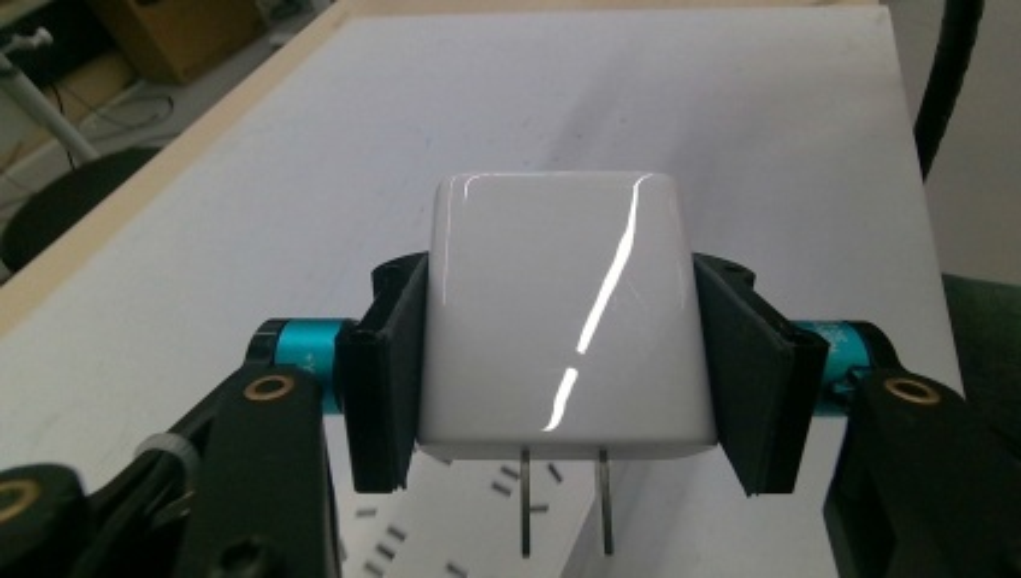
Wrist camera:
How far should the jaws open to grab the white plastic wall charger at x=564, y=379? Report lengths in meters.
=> 0.048 meters
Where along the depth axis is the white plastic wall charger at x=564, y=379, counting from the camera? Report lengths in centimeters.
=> 9.0 centimeters
